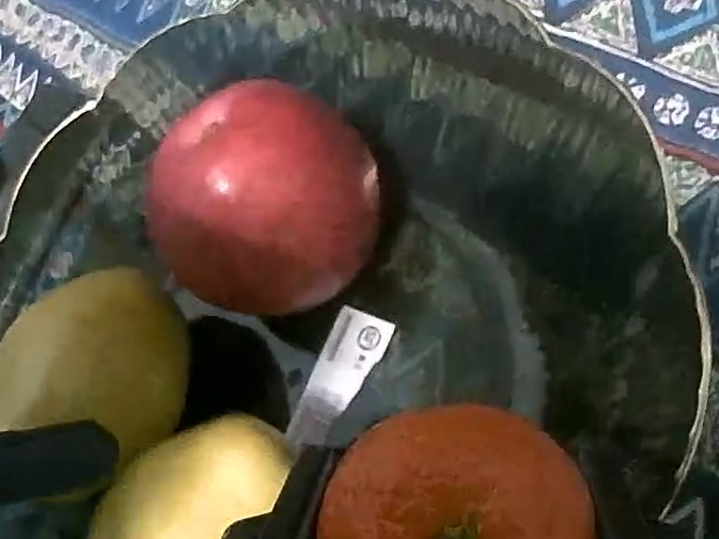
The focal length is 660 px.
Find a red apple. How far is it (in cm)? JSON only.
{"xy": [265, 187], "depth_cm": 16.7}
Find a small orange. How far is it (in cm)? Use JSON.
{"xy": [455, 524], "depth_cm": 8.7}
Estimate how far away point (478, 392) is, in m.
0.19
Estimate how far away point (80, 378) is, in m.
0.17
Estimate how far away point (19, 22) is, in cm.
30.8
